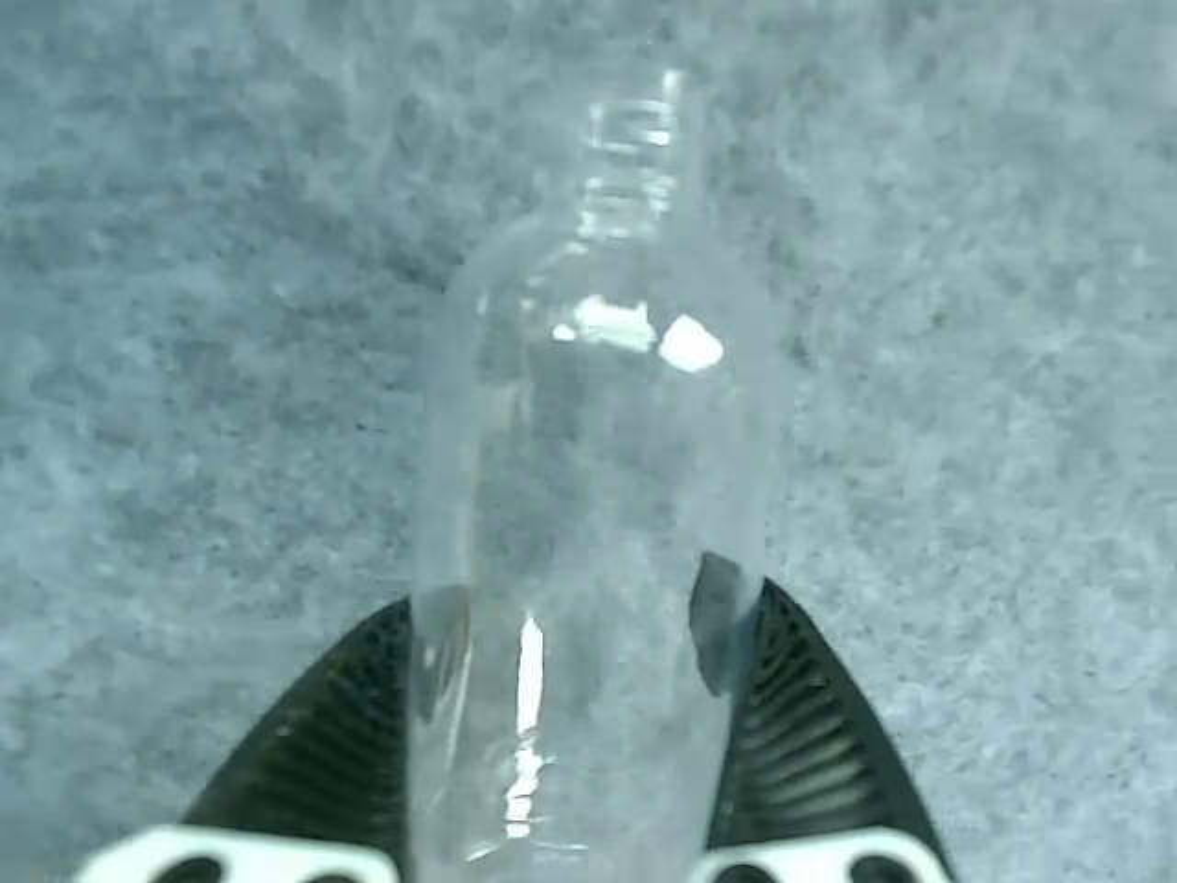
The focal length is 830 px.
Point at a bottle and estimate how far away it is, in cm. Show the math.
Pixel: (591, 541)
Edge pixels: (423, 465), (766, 483)
Size in pixels = sqrt((766 - 423)**2 + (483 - 465)**2) = 343 px
Actual size ~ 5.0 cm
Depth = focal length * actual size / size in pixels = 830 * 5.0 / 343 = 12.1 cm
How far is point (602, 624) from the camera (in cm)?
11.8
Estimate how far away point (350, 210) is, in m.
0.106
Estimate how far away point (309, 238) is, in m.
0.106
